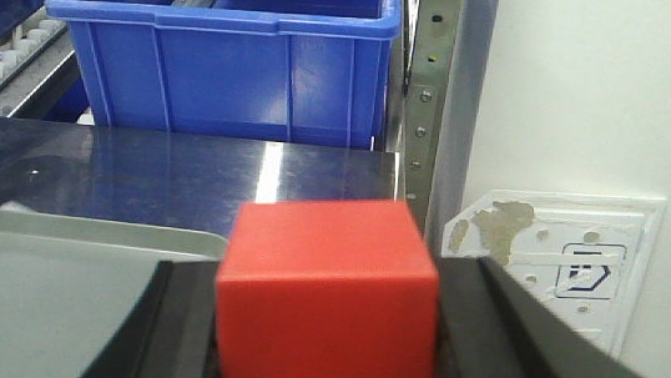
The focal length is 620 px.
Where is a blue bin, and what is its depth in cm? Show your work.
Location: (283, 61)
Edge pixels: (47, 1), (398, 28)
Apparent size = √((398 − 47)² + (28 − 1)²) = 352 px
Actual size ≈ 34.1 cm
Depth = focal length × actual size ÷ apparent size = 620 × 34.1 ÷ 352 = 60.1 cm
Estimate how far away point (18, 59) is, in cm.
85.4
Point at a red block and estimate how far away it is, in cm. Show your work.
Location: (328, 285)
Edge pixels: (217, 327), (434, 327)
Apparent size = 434 − 217 = 217 px
Actual size ≈ 3.2 cm
Depth = focal length × actual size ÷ apparent size = 620 × 3.2 ÷ 217 = 9.1 cm
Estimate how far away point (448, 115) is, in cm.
95.2
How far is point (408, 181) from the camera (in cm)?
79.3
